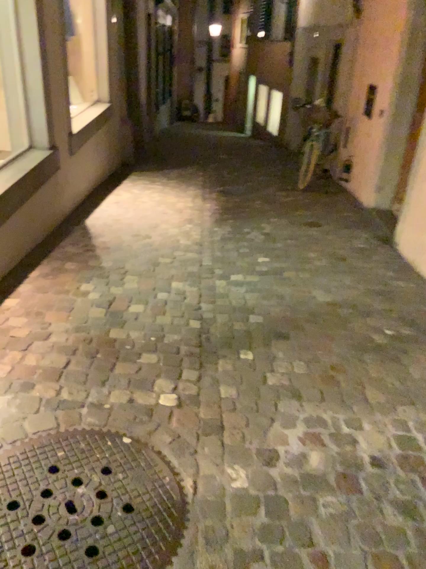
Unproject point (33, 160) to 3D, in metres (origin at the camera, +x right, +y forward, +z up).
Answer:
(-1.31, 3.47, 0.87)

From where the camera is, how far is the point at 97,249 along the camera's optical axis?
11.7ft

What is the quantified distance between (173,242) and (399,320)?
1.93 metres

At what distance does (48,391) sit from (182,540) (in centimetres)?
87

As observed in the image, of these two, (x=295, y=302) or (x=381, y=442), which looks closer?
(x=381, y=442)

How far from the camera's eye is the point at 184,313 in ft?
9.02

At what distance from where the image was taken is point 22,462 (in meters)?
1.60

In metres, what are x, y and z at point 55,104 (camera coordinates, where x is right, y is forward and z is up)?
(-1.21, 3.66, 1.34)

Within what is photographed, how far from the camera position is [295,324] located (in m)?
2.71

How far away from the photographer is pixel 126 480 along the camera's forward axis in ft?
5.17

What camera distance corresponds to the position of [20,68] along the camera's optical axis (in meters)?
3.51

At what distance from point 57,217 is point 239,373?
2.46m

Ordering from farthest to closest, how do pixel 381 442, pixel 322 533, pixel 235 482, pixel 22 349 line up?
pixel 22 349, pixel 381 442, pixel 235 482, pixel 322 533

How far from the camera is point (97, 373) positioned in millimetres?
2102

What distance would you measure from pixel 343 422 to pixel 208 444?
58 centimetres

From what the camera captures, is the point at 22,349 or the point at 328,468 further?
the point at 22,349

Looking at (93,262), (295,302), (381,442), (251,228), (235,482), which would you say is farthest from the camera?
(251,228)

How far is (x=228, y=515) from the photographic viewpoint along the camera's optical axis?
1481 mm

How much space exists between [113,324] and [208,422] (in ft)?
2.88

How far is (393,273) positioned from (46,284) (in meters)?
2.46

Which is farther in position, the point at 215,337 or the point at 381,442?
the point at 215,337

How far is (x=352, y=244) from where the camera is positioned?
423cm

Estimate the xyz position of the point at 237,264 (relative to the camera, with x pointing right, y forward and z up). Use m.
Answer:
(0.19, 3.59, 0.10)
